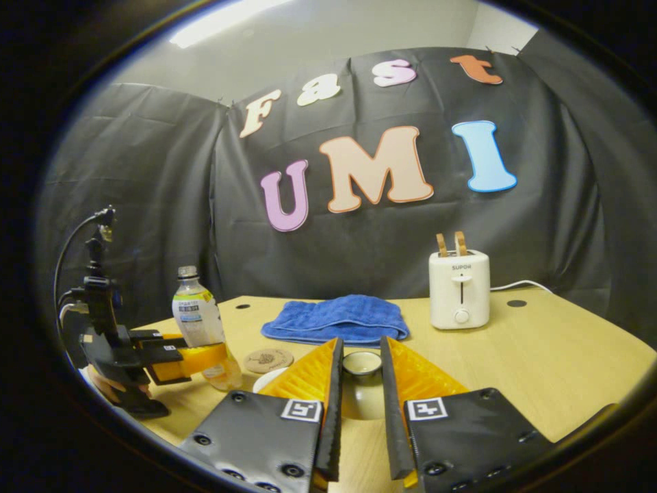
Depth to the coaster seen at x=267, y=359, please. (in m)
about 0.353 metres
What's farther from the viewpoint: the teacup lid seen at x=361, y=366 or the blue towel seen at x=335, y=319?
the blue towel
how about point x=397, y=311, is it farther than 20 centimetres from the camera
yes
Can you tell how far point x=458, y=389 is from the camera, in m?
about 0.063 metres
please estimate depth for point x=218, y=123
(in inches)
about 43.9 inches
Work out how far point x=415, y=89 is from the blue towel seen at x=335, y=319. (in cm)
about 101.1 centimetres
